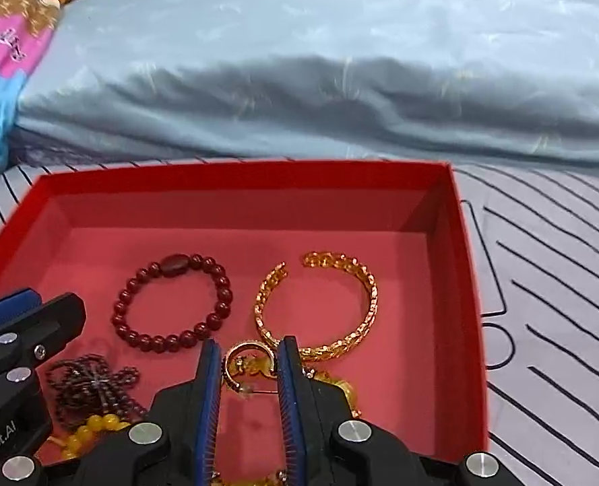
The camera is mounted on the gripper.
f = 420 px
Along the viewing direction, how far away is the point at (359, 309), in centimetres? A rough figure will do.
19 cm
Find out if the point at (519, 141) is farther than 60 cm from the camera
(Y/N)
N
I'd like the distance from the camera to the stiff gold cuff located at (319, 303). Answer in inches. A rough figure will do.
8 in
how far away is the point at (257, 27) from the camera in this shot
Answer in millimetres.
364 mm
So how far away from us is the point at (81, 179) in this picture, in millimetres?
222 mm
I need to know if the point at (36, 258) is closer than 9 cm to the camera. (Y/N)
N
